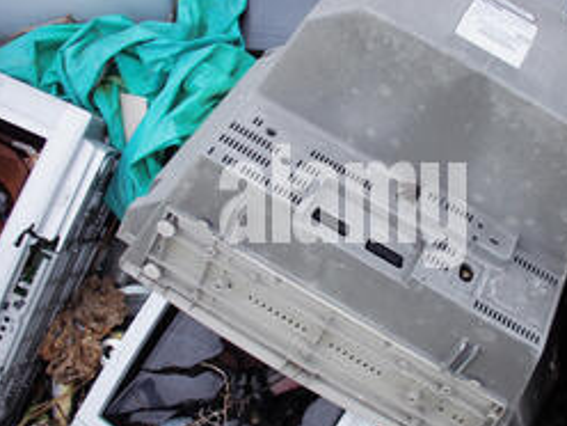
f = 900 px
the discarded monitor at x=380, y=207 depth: 92.7 cm
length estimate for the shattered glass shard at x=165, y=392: 13.8 cm
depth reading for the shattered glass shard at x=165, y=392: 106.0 cm
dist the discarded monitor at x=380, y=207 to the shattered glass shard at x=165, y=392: 35.4 cm
